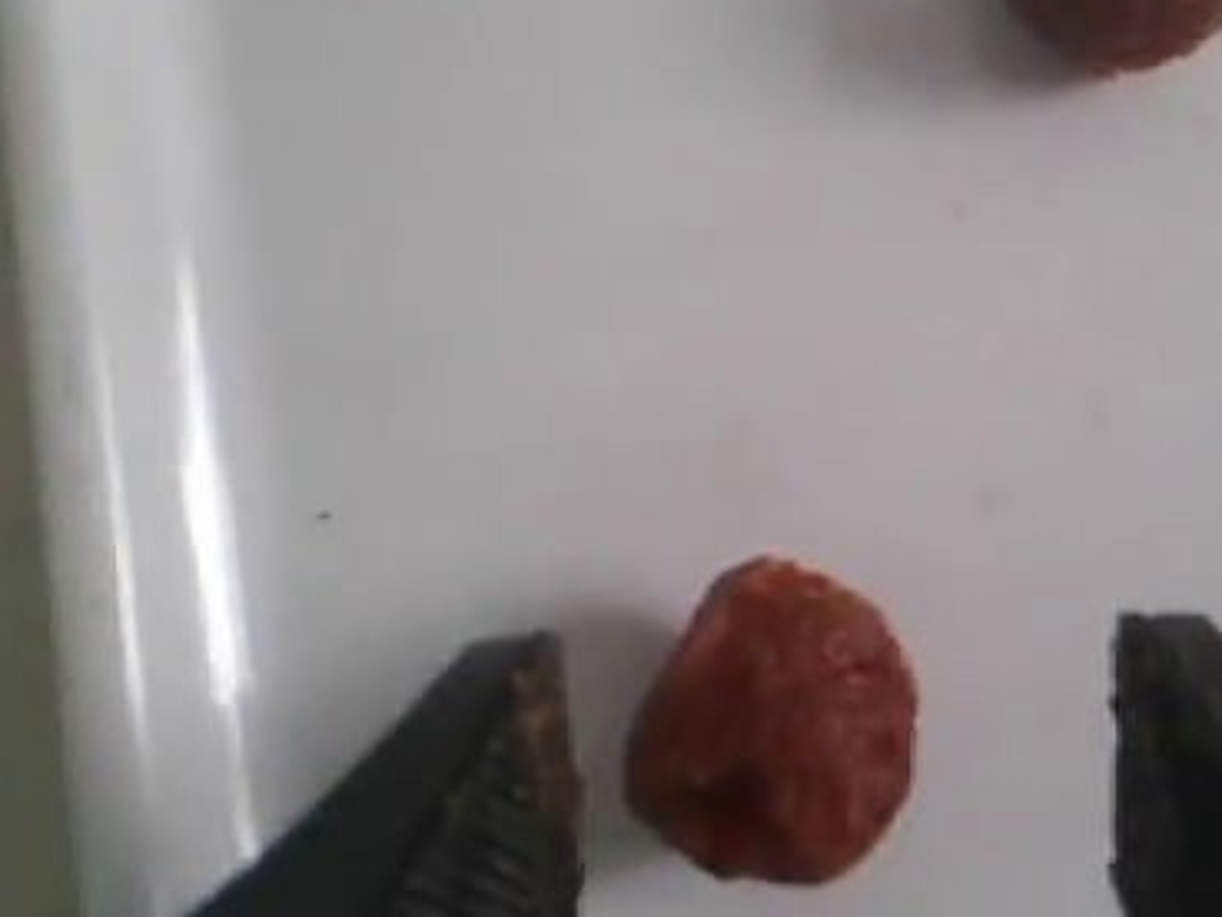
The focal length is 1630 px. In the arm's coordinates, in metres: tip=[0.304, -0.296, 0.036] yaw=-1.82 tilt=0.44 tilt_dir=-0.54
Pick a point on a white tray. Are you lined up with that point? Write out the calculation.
White tray: at (566, 204)
Where the gripper would land: (789, 676)
Offset right in the image ≈ -0.021 m
Offset up in the image ≈ 0.046 m
Image right, in the arm's axes = (cos(yaw), sin(yaw)) = (cos(-1.82), sin(-1.82)) = (-0.247, -0.969)
Image up, in the arm's axes = (-sin(yaw), cos(yaw)) = (0.969, -0.247)
Move = offset right · image right + offset up · image up = -0.021 · (-0.247, -0.969) + 0.046 · (0.969, -0.247) = (0.050, 0.009) m
Target = tip + move = (0.304, -0.296) + (0.050, 0.009) = (0.354, -0.287) m
Distance to move = √(0.050² + 0.009²) = 0.051 m
Lined up (within 0.02 m)? 0.051 ≥ 0.02, so no
